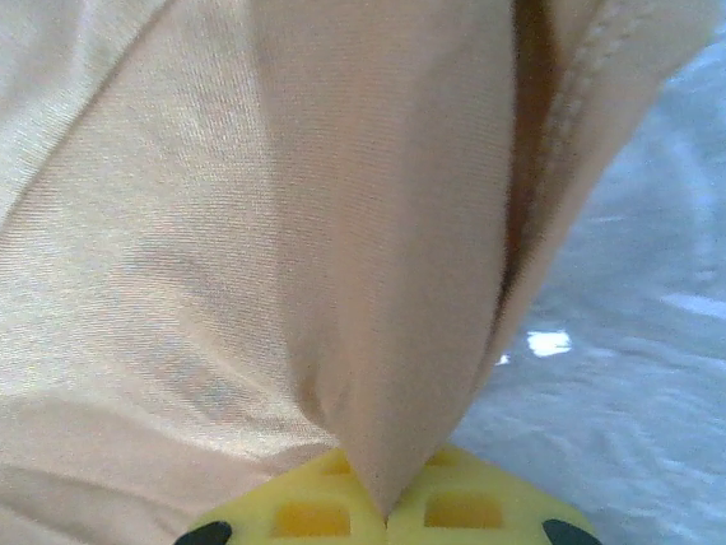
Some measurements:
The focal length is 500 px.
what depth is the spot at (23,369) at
approximately 0.116 m
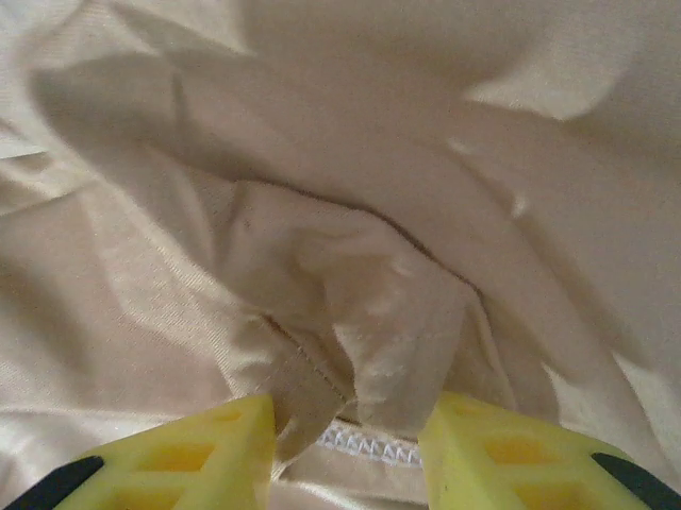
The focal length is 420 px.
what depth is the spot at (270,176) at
approximately 0.084 m
